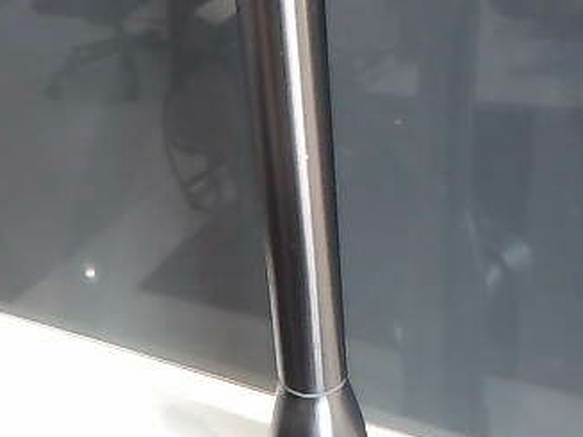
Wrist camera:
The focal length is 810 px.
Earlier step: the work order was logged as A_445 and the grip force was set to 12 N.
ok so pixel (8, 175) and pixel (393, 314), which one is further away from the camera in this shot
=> Pixel (8, 175).
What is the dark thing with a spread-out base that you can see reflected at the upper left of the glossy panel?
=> An office chair
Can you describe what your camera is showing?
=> A shiny metal tube that flares out at the bottom stands in front of a dark, glossy panel with faint reflections of a room, with a bright white surface at the lower left.
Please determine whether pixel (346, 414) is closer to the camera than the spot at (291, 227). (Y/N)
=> N.
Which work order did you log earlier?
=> A_445
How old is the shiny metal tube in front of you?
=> I can't tell its age from the photo.
